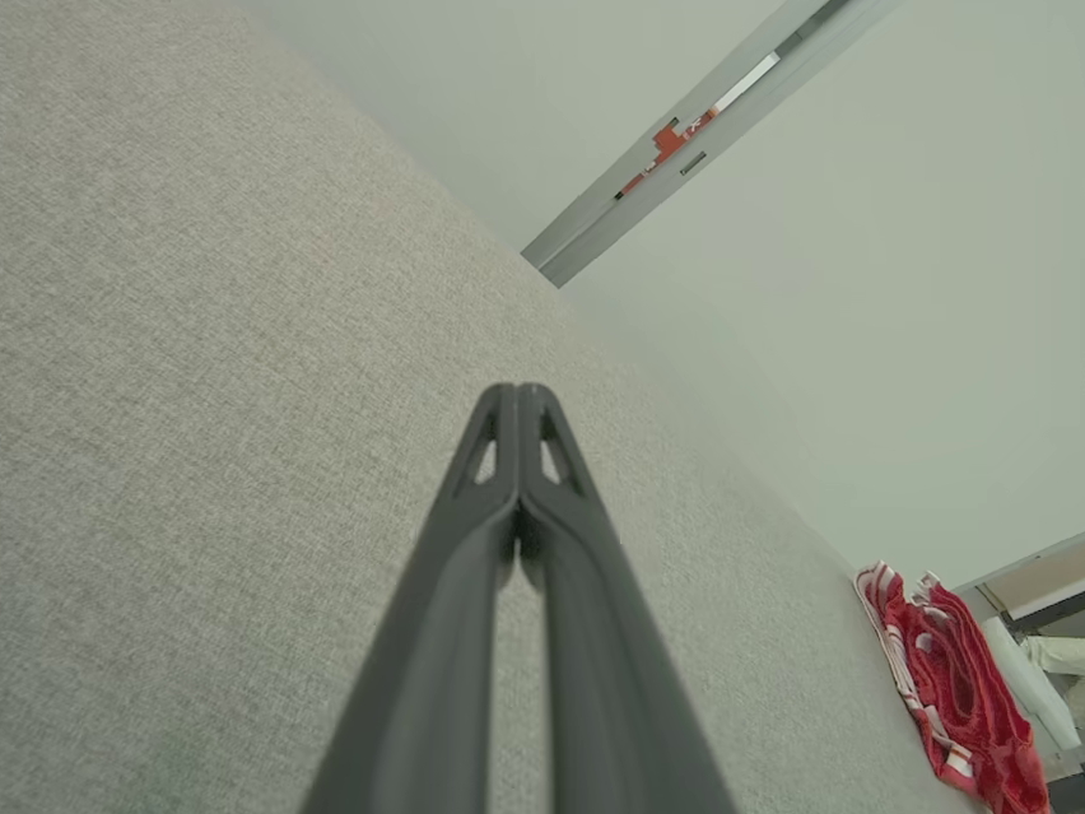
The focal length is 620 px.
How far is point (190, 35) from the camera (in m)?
0.344
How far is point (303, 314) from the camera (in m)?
0.266
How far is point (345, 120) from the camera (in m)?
0.416
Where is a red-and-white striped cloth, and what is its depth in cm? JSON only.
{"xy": [948, 679], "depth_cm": 51.1}
